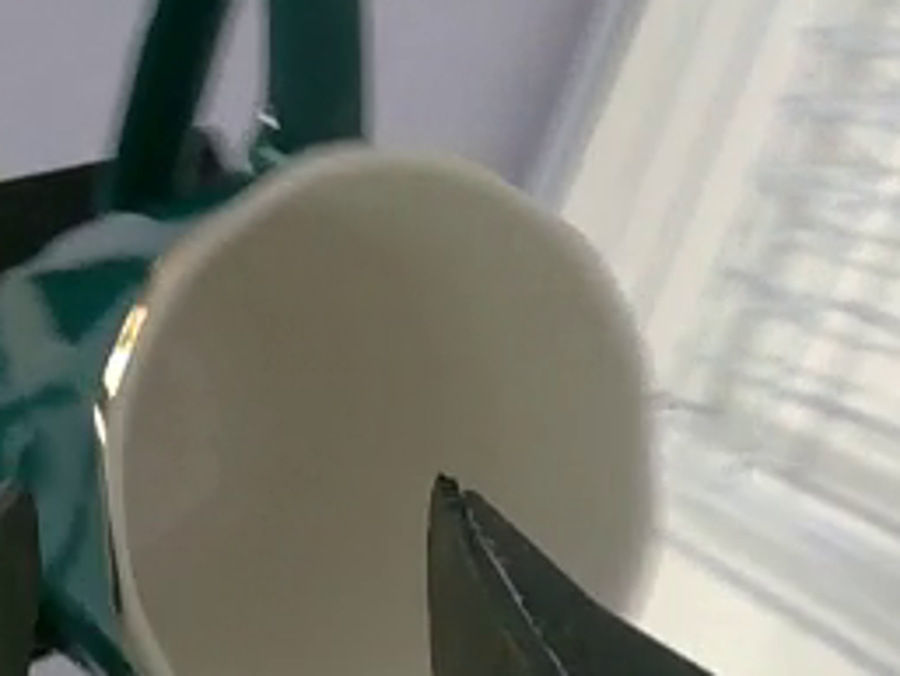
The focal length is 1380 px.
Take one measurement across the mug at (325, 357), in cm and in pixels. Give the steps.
Real span ≈ 8.3 cm
Edge pixels: (54, 624), (504, 183)
Span in pixels = √((504 - 54)² + (624 - 183)²) = 630 px
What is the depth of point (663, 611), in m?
0.611
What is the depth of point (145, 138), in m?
0.228
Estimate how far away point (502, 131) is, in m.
0.811
